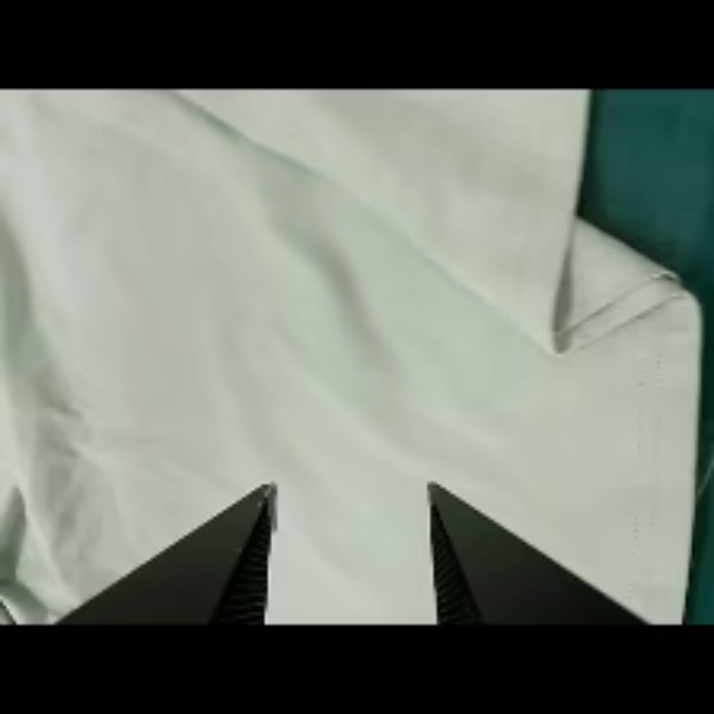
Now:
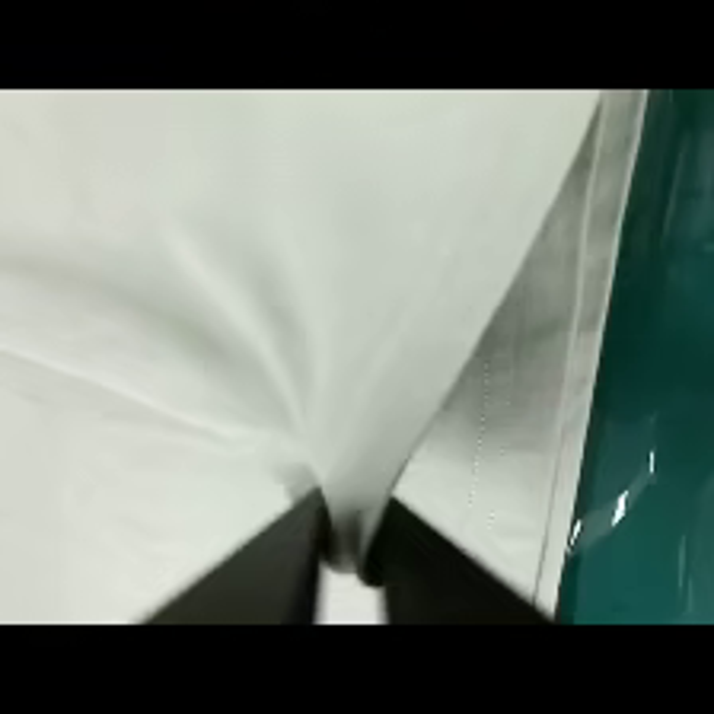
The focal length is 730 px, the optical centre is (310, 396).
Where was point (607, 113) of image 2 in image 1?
out of view
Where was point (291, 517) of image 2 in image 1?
on the gripper
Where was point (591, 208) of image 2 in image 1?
out of view
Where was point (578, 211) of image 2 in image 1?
out of view
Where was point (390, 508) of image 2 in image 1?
on the gripper
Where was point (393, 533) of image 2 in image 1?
on the gripper
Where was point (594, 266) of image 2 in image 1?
out of view
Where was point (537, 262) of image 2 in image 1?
out of view
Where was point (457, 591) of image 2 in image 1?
on the gripper
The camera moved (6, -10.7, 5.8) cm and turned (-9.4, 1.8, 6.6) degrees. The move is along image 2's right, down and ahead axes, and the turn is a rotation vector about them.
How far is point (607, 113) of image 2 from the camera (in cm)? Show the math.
In image 1: out of view, so can't triangulate
Depth ≈ 18.7 cm
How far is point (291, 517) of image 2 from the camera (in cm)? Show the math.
In image 1: it moves with the camera, so can't triangulate
Depth ≈ 14.6 cm
